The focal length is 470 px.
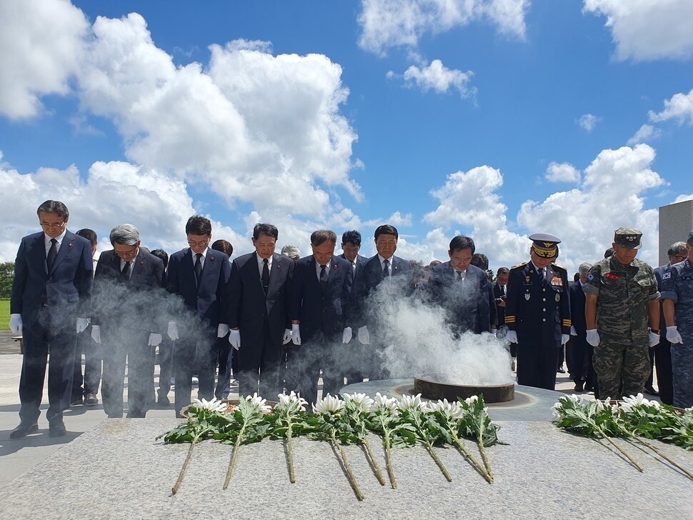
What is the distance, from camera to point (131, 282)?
5.57m

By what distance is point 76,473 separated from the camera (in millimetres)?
2352

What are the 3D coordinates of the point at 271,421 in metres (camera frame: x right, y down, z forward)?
(-0.46, 1.00, 2.89)

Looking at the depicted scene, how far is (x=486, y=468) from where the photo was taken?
2.42m

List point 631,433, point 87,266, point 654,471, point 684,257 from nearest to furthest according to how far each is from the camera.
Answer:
1. point 654,471
2. point 631,433
3. point 87,266
4. point 684,257

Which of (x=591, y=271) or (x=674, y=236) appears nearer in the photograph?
(x=591, y=271)

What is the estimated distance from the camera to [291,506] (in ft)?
6.68

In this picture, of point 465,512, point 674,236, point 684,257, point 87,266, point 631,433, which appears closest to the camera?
point 465,512

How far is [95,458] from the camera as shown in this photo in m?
2.54

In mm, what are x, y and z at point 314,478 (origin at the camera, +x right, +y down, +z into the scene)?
(-155, 1063, 2285)

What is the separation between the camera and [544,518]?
1.97m

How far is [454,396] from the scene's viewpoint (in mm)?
3742

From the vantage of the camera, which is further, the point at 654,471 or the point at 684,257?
the point at 684,257

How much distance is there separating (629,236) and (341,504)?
464 cm

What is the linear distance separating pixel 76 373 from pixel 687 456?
23.7 ft

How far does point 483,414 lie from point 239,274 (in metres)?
3.57

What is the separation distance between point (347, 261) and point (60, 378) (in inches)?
139

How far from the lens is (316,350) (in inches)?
228

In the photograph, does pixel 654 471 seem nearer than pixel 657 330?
Yes

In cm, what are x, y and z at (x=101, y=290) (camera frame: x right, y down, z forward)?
(-289, 36, 552)

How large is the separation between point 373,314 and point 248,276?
166cm

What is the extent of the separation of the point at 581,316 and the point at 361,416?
728 centimetres

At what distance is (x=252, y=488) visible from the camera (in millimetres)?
2176
